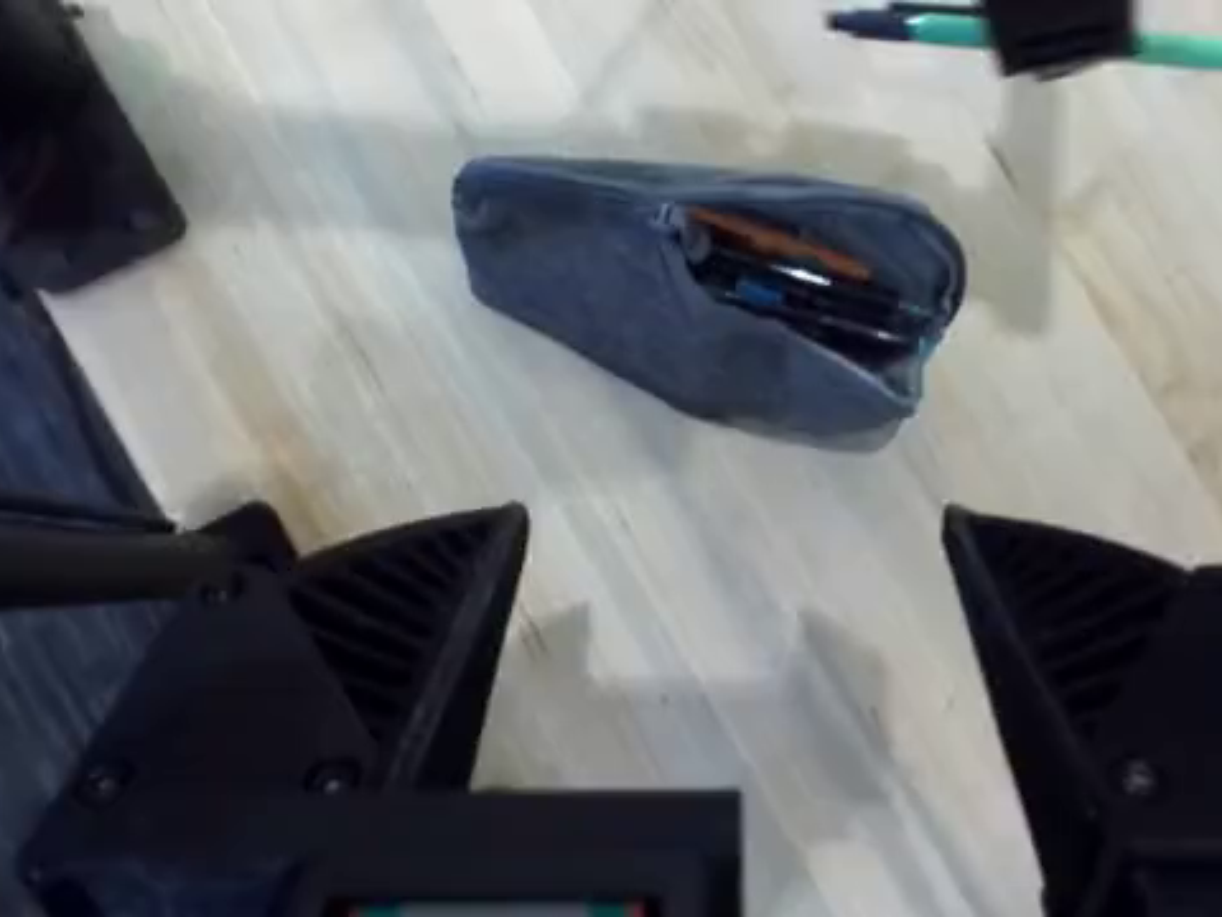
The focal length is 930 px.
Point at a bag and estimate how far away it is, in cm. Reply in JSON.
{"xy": [663, 322], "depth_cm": 40.7}
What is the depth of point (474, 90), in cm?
46.9
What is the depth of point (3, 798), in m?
1.052
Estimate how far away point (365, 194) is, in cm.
45.4
